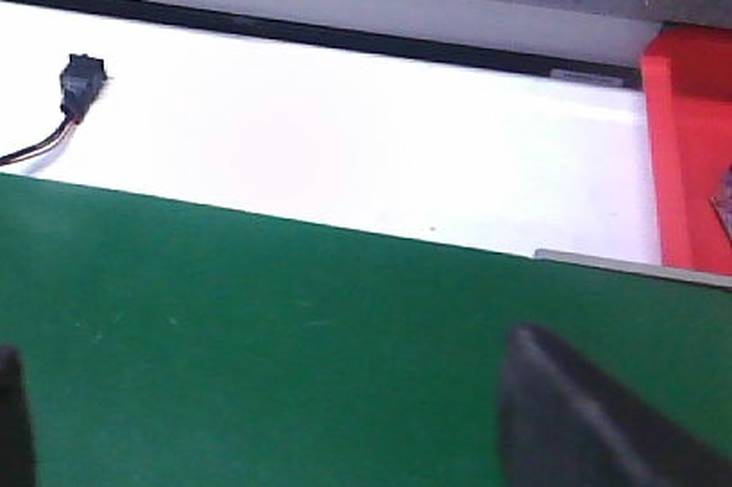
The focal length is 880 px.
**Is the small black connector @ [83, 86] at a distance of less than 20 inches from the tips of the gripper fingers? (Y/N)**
Y

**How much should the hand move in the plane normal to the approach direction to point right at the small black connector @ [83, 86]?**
left by 3.8 inches and down by 2.2 inches

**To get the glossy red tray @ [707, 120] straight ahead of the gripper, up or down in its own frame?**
down

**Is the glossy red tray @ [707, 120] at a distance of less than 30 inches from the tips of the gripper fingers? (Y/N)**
Y

